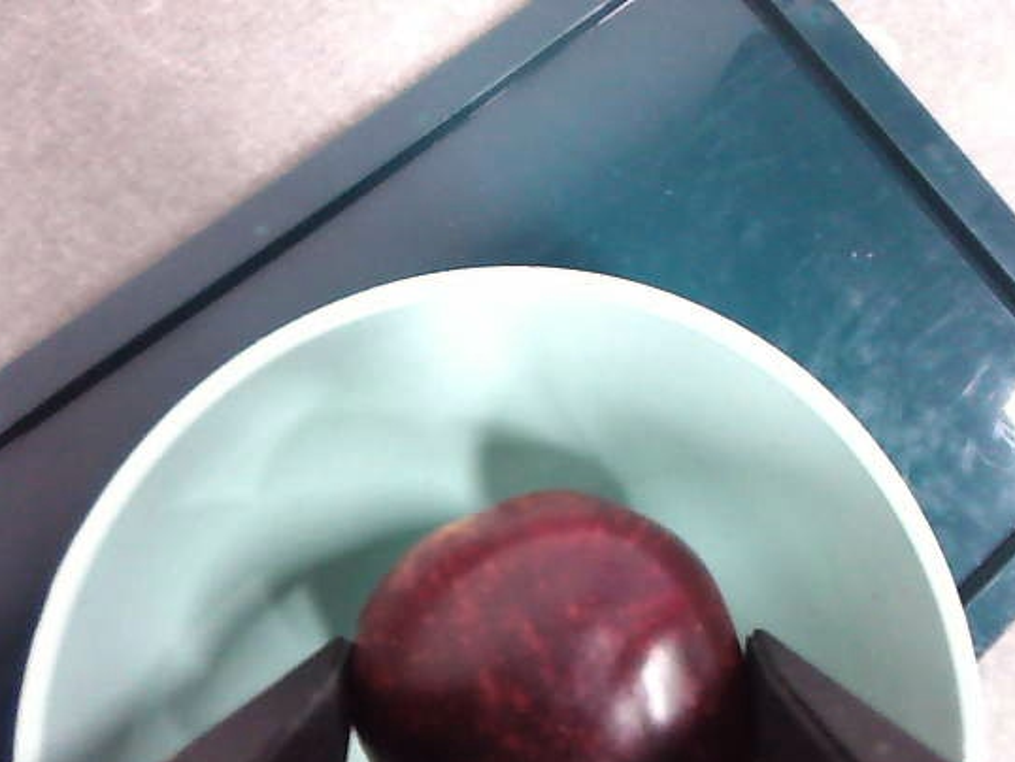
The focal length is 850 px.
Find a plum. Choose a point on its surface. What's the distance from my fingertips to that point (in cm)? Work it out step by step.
Where the fingertips would meet: at (560, 659), depth ≈ 12.3 cm
Plum: at (549, 700), depth ≈ 9.8 cm
Ahead = object depth - fingertip depth = 9.8 - 12.3 = -2.5 cm
Right of the fingertips ≈ -0.1 cm
Down from the fingertips ≈ -0.1 cm
Straight-line distance = √(ahead² + right² + down²) = √((-2.5)² + (-0.1)² + (-0.1)²) = 2.5 cm
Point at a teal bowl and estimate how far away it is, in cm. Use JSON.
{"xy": [504, 291], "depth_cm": 11.6}
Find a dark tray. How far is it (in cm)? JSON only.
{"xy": [842, 227], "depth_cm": 18.6}
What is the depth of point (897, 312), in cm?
18.5
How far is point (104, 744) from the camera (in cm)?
10.9
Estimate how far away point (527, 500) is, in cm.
11.8
